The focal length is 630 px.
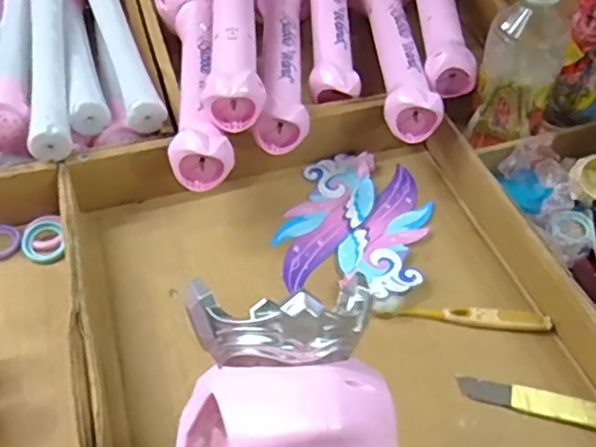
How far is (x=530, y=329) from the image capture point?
1.569ft

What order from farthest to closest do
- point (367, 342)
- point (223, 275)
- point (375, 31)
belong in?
point (375, 31) > point (223, 275) > point (367, 342)

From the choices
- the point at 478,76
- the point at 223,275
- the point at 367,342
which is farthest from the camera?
the point at 478,76

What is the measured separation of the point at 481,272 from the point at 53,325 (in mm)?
345

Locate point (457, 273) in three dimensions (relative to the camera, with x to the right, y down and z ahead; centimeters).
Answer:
(13.2, 4.1, 51.8)

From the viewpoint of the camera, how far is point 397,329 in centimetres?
47.4

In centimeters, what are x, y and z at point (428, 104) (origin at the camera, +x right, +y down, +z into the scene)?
(10.8, -9.9, 52.0)

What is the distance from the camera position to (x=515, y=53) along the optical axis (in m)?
0.55

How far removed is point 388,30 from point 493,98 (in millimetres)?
137

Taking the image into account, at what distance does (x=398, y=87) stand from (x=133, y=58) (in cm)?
25.3

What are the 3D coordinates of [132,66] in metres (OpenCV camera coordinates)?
(-0.155, -0.147, 0.586)

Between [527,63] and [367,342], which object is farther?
[527,63]

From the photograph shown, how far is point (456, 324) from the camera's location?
47.8cm

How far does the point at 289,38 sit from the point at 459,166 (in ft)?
0.68

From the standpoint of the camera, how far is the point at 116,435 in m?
0.42

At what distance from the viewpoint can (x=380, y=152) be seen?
24.55 inches

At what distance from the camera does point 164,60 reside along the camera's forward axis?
24.36 inches

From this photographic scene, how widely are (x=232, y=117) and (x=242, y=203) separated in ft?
0.30

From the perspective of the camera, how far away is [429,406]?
1.436ft

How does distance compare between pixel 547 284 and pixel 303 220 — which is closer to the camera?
pixel 547 284

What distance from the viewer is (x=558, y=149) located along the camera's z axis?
593 mm

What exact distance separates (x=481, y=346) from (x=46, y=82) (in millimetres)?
422
